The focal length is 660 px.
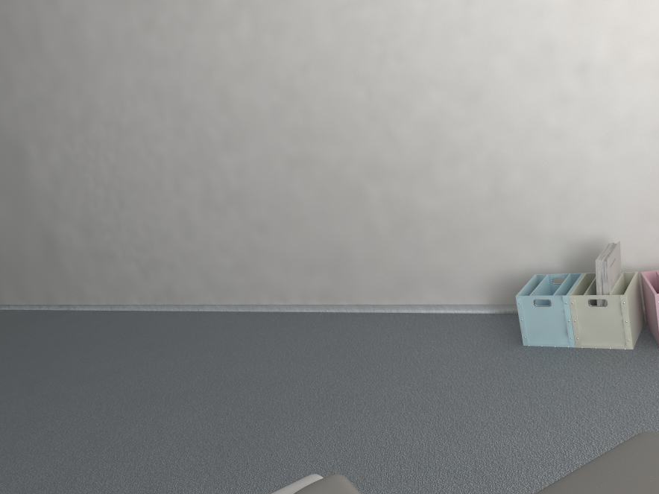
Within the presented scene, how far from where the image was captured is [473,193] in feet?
8.99

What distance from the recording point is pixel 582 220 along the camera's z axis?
8.33 ft

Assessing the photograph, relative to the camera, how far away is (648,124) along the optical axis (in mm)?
2319

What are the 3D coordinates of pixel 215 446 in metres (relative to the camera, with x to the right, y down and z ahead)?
(-0.38, 0.66, 2.17)

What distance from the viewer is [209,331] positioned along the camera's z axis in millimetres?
3402

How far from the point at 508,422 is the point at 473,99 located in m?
1.29

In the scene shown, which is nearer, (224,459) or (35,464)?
(224,459)

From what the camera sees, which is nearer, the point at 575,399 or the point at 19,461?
the point at 575,399

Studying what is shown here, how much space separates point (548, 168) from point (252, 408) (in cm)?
144

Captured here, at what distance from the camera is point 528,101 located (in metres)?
2.52

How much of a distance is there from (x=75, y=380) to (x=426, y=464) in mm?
1942

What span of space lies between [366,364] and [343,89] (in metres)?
1.21

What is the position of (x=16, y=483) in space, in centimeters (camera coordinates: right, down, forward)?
(-105, 79, 221)

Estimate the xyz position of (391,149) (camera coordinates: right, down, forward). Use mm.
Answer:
(268, -427, 2888)

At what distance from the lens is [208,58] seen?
10.8 feet

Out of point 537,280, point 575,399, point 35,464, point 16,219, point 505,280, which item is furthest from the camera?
point 16,219

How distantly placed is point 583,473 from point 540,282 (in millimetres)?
1802

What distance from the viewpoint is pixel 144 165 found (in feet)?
12.4

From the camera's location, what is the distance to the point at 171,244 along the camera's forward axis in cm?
383

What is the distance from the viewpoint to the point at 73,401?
9.29 ft

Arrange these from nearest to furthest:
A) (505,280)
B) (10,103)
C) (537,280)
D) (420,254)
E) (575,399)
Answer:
(575,399), (537,280), (505,280), (420,254), (10,103)

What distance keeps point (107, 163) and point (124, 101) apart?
43 cm
